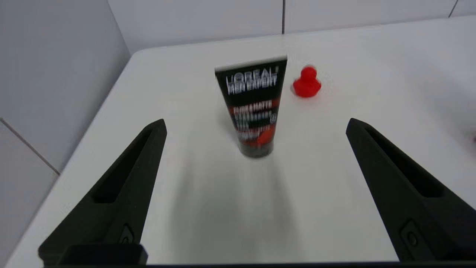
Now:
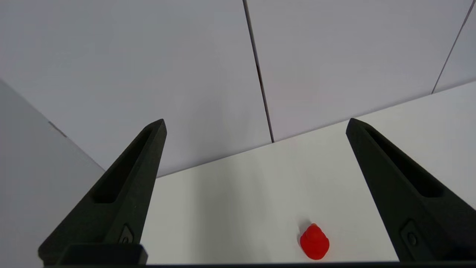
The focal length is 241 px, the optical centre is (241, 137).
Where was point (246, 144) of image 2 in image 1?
[257, 31]
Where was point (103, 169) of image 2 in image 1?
[116, 18]
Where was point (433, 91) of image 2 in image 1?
[450, 15]
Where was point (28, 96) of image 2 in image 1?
out of view
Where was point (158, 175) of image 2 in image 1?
[166, 48]
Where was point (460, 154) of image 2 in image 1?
[467, 54]
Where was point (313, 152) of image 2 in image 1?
[320, 44]
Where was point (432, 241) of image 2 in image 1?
on the gripper
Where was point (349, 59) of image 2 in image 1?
out of view
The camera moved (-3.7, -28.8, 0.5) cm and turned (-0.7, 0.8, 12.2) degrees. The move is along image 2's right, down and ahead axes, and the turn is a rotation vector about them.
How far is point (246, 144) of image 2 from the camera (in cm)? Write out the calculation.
In image 1: (257, 31)
Lens distortion: small
Without the rotation = (257, 31) rotated by (0.7, -0.8, -12.2) degrees = (231, 27)
Parallax in y = 27 - 144 = -117 px
Pixels from centre = 27 - 137 = -110 px
Depth = (focal length * move down - pixels from centre * move ahead) / parallax = (241 * (-28.8) - (-110) * 0.5) / (-117) = (-6940.8 - (-55)) / (-117) = -6885.8 / (-117) = 58.9 cm
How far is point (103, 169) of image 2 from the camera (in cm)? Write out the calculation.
In image 1: (116, 18)
Lens distortion: small
Without the rotation = (116, 18) rotated by (0.7, -0.8, -12.2) degrees = (88, 43)
Parallax in y = 43 - 169 = -126 px
Pixels from centre = 43 - 137 = -94 px
Depth = (focal length * move down - pixels from centre * move ahead) / parallax = (241 * (-28.8) - (-94) * 0.5) / (-126) = (-6940.8 - (-47)) / (-126) = -6893.8 / (-126) = 54.7 cm
